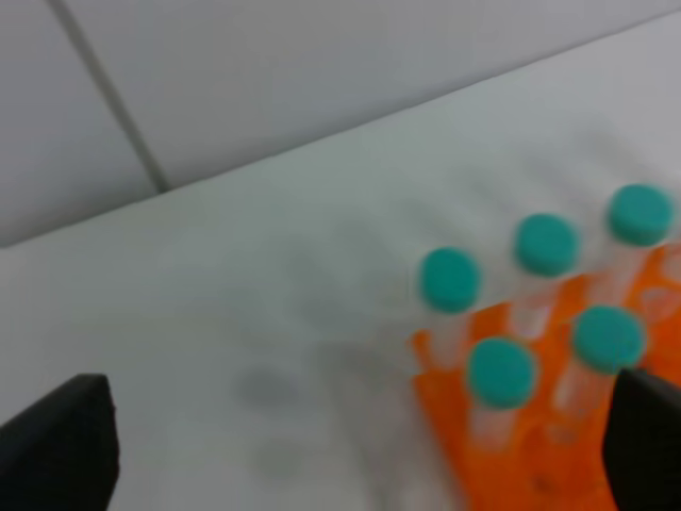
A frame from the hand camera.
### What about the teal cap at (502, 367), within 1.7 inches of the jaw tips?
No.

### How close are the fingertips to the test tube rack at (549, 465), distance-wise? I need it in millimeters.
Approx. 174 millimeters.

